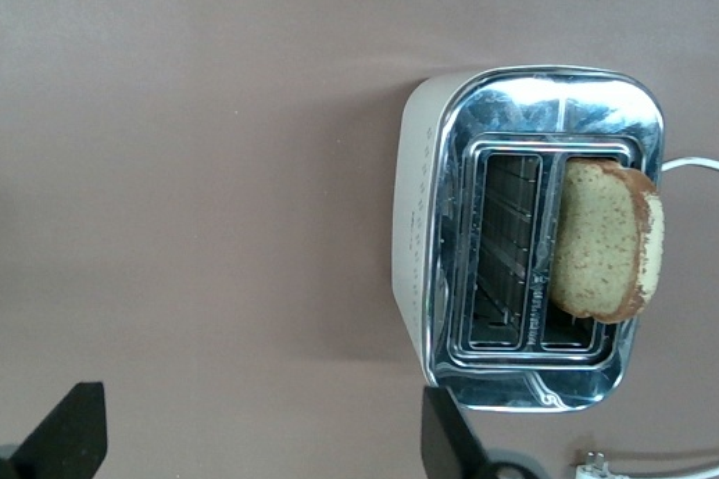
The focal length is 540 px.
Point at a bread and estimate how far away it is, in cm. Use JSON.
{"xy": [611, 224], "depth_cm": 33.7}
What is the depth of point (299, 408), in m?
0.597
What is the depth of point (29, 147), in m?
0.538
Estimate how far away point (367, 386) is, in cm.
59.1
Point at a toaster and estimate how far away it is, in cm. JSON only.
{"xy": [490, 138], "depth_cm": 35.1}
